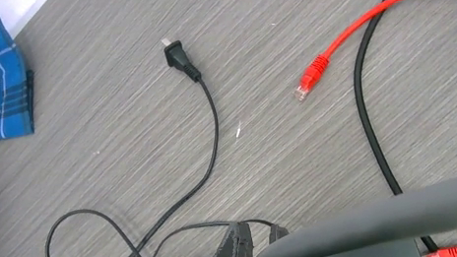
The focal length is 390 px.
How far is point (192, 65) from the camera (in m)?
0.387
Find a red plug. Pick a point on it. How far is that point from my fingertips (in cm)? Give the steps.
Where the fingertips would meet: pixel (260, 233), depth ≈ 14.9 cm
Red plug: pixel (312, 75), depth ≈ 34.3 cm
Forward = object depth − fingertip depth = 34.3 − 14.9 = 19.4 cm
Right of the fingertips ≈ 4.2 cm
Down from the fingertips ≈ -11.7 cm
Distance = √(forward² + right² + down²) = √(19.4² + 4.2² + (-11.7)²) = 23.0 cm
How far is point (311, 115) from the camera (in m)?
0.353
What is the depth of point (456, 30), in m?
0.316
